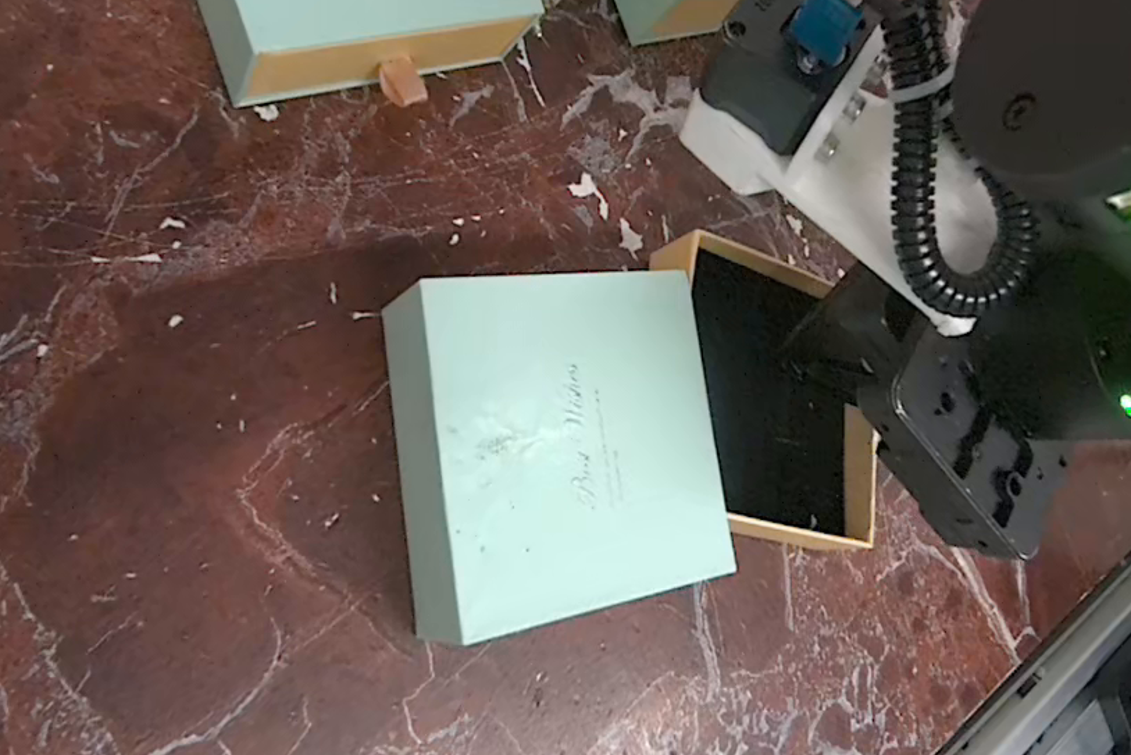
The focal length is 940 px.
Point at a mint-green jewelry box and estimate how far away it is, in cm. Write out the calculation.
Pixel: (559, 469)
Opposite edges: (401, 468), (710, 424)
Size in the image = sqrt((710 - 401)**2 + (468 - 424)**2) = 312 px
Actual size ~ 9.5 cm
Distance = focal length * actual size / size in the image = 940 * 9.5 / 312 = 28.6 cm
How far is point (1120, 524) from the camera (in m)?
0.47
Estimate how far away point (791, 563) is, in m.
0.35
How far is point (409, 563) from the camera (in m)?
0.27
